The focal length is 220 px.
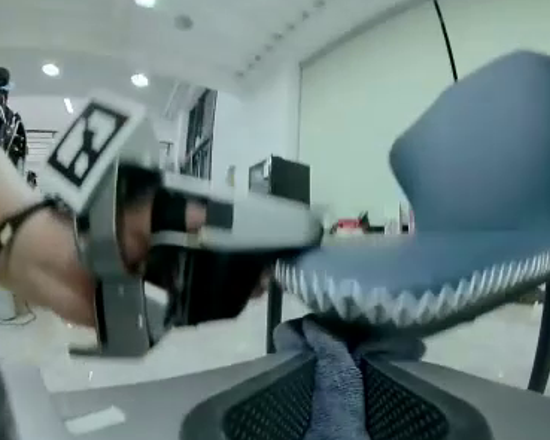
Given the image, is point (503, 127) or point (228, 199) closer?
point (228, 199)

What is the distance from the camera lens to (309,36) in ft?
7.427

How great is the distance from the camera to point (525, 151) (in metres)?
0.196

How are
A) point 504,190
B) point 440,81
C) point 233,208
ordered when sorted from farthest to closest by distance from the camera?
1. point 440,81
2. point 504,190
3. point 233,208

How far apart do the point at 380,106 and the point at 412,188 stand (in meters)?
1.665

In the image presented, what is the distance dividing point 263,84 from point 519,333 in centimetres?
362.0

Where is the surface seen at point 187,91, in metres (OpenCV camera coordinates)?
(-2.823, -3.838, 6.674)

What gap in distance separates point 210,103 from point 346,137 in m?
5.037

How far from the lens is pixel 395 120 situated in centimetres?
161.3

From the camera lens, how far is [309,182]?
195.9 cm

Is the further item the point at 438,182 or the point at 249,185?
the point at 249,185

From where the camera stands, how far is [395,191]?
1.607 m

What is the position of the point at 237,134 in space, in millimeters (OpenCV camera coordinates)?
(-608, -1305, 3555)

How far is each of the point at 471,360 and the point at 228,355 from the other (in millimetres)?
861

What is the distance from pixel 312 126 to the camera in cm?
243.5

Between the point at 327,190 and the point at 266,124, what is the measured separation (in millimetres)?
1309

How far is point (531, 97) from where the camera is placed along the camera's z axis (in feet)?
0.584

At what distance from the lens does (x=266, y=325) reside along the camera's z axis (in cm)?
105.1

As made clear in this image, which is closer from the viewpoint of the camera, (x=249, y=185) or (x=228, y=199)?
(x=228, y=199)

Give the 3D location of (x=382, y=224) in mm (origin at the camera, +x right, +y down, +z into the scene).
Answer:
(868, 26, 1699)

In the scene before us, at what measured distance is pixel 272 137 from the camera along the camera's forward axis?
276.3 centimetres

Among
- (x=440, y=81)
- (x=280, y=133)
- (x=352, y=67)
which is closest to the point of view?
(x=440, y=81)

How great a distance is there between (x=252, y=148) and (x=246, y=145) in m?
0.201
